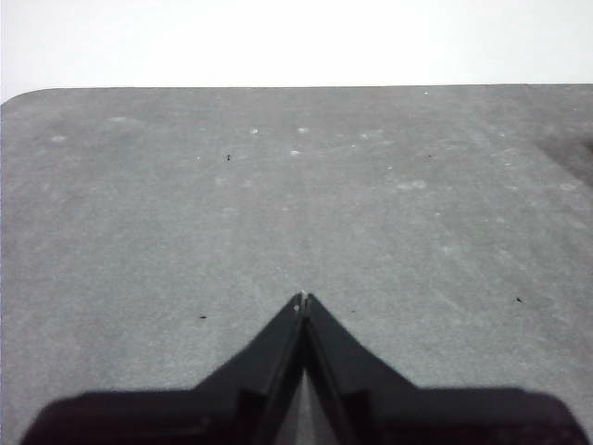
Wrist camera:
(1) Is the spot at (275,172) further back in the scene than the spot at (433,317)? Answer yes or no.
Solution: yes
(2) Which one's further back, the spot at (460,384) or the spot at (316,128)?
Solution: the spot at (316,128)
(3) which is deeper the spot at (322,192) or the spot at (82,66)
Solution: the spot at (82,66)
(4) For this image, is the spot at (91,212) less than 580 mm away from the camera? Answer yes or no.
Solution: yes
